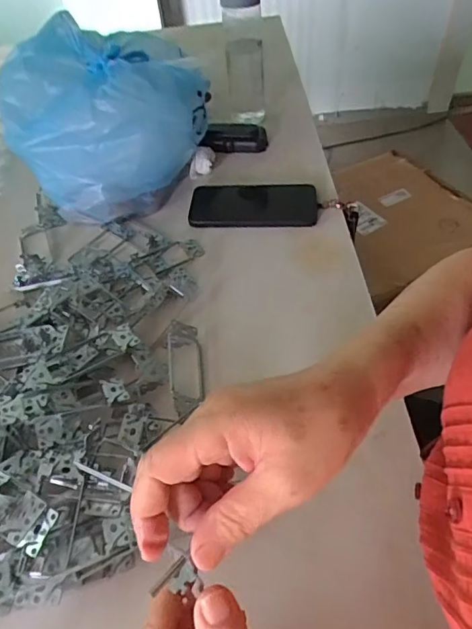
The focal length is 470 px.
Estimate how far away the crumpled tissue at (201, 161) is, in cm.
68.5
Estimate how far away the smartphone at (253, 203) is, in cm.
63.5
